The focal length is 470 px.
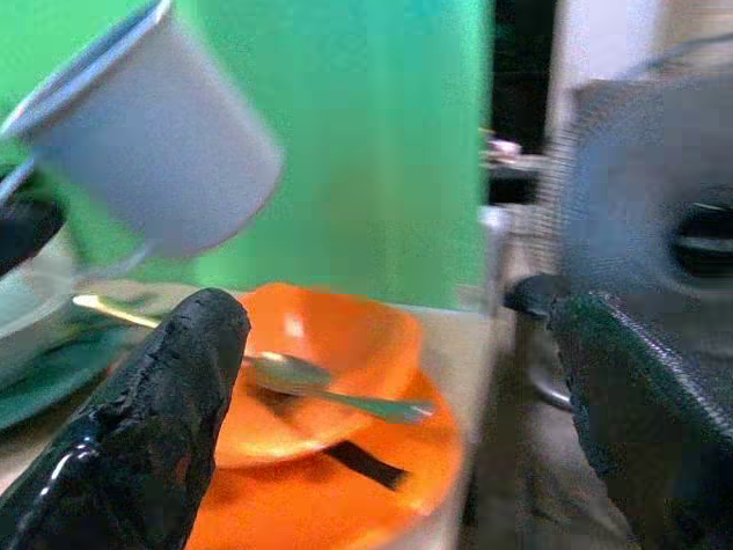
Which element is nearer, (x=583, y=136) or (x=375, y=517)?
(x=375, y=517)

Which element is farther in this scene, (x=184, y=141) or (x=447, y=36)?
(x=447, y=36)

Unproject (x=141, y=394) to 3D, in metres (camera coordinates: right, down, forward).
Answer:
(-0.031, 0.016, 0.065)

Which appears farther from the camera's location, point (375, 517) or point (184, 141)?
point (375, 517)

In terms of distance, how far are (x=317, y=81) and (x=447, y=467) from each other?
332 millimetres

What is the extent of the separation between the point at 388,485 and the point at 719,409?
0.23 metres

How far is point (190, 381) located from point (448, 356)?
34.4cm

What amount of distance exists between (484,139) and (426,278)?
0.14 m

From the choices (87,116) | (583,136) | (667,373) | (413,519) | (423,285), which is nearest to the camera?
(667,373)

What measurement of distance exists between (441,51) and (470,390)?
0.27 meters

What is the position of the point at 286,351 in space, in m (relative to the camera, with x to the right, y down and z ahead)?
(-0.062, 0.059, 0.364)

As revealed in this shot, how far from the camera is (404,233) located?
449mm

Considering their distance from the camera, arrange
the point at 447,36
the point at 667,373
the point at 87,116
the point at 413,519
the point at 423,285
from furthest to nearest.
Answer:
the point at 423,285, the point at 447,36, the point at 413,519, the point at 87,116, the point at 667,373

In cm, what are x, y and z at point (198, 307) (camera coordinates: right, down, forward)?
(-3.2, 0.6, 8.8)

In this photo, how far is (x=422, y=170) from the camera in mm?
420

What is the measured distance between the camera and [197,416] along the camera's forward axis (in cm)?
7.5

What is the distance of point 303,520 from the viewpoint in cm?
25.3

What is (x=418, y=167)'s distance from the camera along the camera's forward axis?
1.376ft

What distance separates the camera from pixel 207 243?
0.21 metres

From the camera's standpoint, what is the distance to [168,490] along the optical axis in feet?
0.22

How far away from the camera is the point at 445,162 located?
0.41m

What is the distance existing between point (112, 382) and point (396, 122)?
37.9cm

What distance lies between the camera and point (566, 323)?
9.3cm
